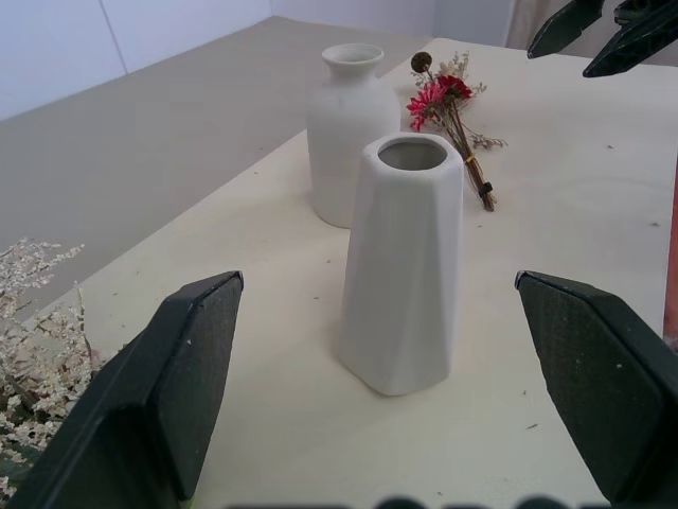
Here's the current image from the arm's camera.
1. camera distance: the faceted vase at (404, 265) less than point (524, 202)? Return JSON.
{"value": true}
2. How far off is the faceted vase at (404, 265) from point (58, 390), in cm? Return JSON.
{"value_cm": 14.7}
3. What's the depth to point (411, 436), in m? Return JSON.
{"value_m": 0.228}
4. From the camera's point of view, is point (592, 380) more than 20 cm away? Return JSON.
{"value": false}
